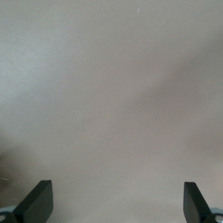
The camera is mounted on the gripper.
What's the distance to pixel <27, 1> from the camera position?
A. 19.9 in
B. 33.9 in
A
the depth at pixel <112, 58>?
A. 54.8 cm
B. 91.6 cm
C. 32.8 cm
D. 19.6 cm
A
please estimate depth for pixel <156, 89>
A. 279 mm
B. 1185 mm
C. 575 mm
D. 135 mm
C
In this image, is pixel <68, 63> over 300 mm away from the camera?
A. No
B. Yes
B
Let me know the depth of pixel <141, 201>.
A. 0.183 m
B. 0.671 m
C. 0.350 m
B
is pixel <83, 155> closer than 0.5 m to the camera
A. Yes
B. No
B
